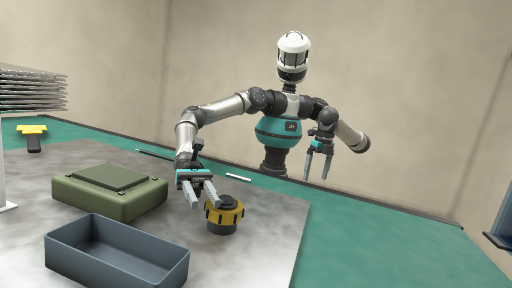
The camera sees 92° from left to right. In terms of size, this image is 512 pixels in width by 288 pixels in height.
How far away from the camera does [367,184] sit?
3.002m

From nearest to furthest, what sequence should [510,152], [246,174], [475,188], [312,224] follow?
[312,224]
[246,174]
[510,152]
[475,188]

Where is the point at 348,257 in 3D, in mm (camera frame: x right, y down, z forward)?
(196, 241, 530)

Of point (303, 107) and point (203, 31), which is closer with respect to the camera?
point (303, 107)

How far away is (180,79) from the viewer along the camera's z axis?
139.12 inches

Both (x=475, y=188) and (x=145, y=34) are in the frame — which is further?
(x=145, y=34)

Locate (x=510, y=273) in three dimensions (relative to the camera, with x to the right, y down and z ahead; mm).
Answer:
(1867, 950, 1833)

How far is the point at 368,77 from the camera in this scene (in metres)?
2.806

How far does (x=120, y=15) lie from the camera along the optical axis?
8.972 ft

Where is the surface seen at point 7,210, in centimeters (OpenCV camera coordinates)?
(-47.7, 12.8, 47.9)

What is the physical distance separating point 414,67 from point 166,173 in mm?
2863

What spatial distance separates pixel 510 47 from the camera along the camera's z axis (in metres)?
2.393

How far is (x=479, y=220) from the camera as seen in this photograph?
7.542ft

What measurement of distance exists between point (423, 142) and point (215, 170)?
2714mm

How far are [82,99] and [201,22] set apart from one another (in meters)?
1.729

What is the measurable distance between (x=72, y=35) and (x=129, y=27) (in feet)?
2.307

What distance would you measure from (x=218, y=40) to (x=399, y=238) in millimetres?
3190

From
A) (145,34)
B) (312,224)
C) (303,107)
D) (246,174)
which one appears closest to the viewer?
(312,224)

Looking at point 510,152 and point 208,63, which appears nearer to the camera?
point 510,152

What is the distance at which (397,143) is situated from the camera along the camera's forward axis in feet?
9.280

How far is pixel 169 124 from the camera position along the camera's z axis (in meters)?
3.716

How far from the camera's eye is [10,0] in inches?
72.72

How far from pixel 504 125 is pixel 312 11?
2.181 m
